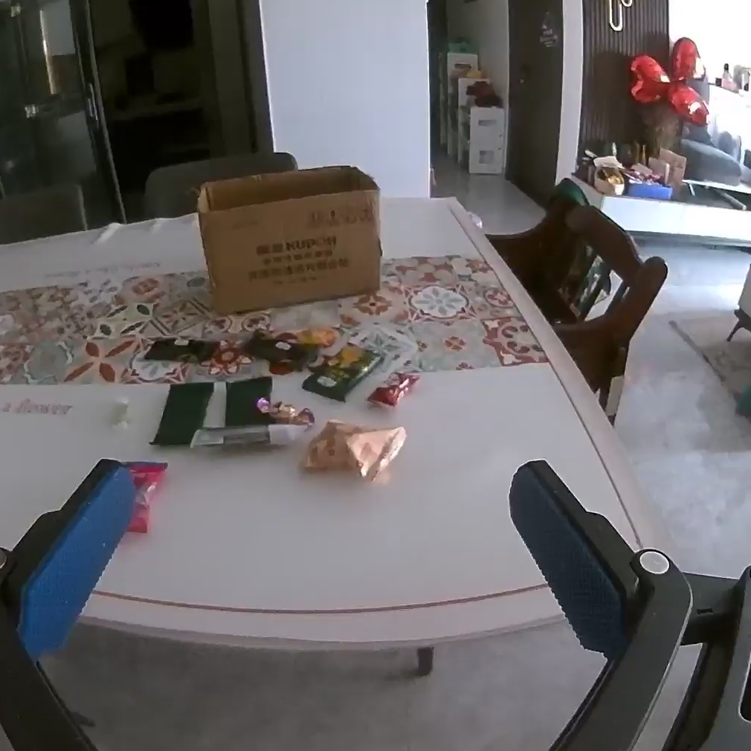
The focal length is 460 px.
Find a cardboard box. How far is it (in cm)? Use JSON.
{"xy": [285, 239], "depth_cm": 57.3}
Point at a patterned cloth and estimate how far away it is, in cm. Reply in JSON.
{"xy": [437, 313], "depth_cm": 59.5}
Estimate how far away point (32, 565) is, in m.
0.061
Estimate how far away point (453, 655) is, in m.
0.773
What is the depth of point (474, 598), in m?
0.279
